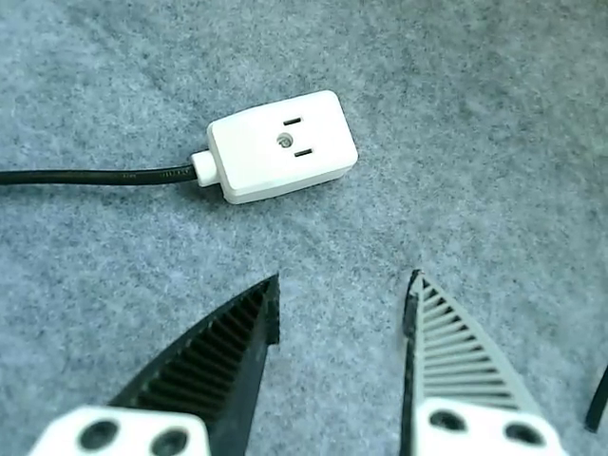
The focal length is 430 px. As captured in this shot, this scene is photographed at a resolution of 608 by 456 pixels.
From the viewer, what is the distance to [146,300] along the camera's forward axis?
0.15m

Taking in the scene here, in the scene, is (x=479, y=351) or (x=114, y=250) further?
(x=114, y=250)

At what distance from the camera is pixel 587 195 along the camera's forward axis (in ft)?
0.65

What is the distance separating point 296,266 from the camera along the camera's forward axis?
0.16m

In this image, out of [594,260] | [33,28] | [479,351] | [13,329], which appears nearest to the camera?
[479,351]

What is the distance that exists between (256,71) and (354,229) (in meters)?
0.08

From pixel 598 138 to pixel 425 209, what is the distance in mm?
102

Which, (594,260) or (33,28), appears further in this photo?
(594,260)

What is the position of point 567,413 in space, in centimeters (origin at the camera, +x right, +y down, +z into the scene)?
(10.7, 7.5, 17.3)

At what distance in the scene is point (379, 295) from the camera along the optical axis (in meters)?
0.17

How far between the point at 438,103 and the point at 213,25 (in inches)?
4.01

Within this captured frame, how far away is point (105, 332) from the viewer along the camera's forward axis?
14.5 cm

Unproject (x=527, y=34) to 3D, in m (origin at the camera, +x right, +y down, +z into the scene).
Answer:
(0.110, -0.095, 0.211)

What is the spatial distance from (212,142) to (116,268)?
2.16 inches

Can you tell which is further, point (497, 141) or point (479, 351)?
point (497, 141)

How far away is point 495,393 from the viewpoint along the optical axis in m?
0.08

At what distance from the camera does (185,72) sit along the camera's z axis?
0.17m

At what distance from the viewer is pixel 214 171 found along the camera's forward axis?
149 mm

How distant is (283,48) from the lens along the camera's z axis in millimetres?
181

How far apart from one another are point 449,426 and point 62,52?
0.18m

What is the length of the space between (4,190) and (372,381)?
5.78 inches

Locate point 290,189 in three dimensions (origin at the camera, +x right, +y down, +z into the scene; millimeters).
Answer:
(-5, -14, 161)

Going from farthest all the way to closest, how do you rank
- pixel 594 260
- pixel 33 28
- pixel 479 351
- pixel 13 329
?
pixel 594 260 → pixel 33 28 → pixel 13 329 → pixel 479 351
